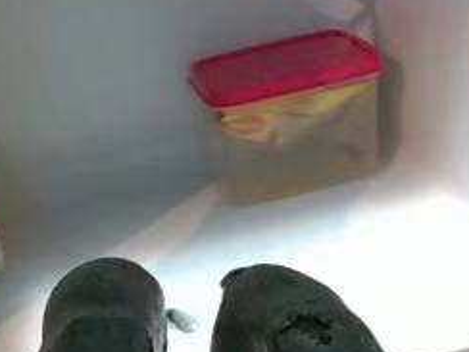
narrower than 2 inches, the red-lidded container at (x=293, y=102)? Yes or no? no
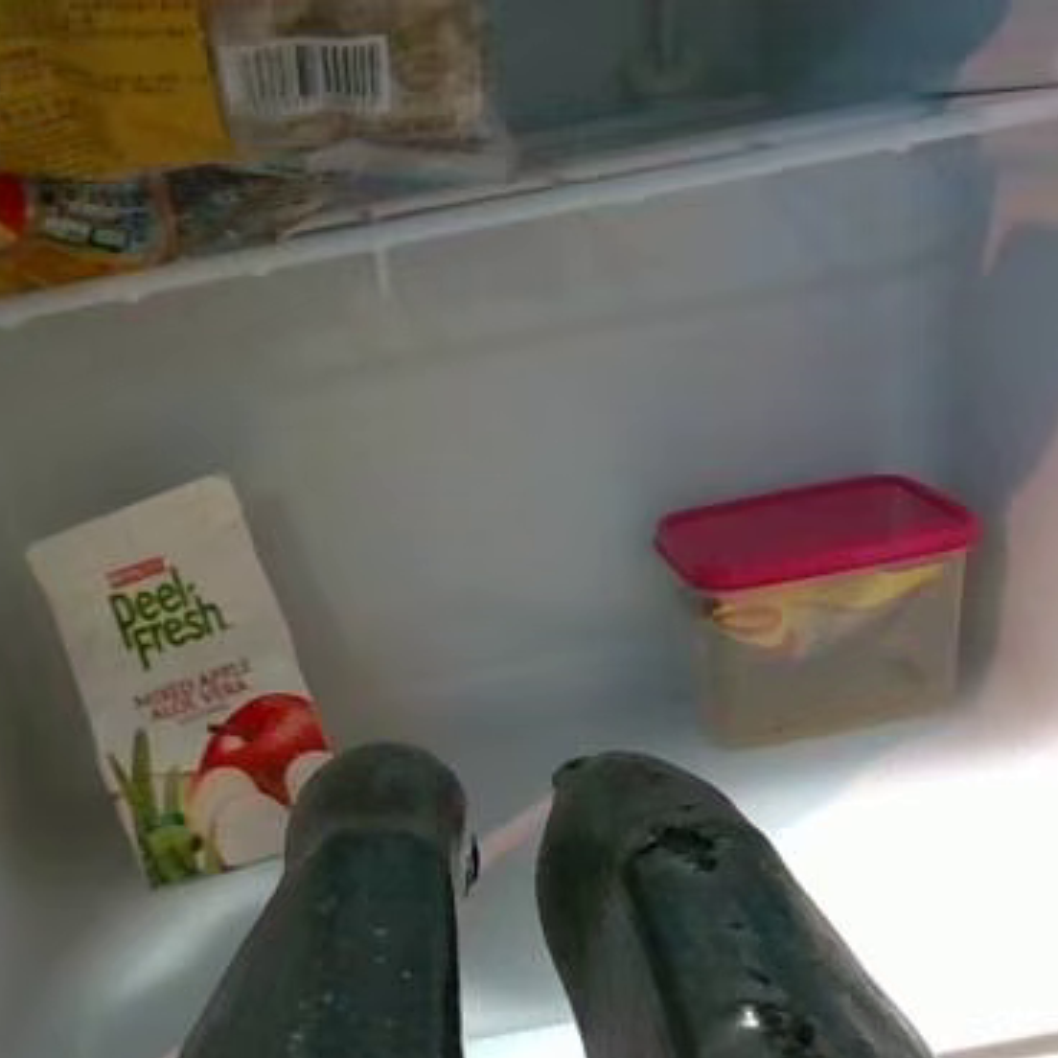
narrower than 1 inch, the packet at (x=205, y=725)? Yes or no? no
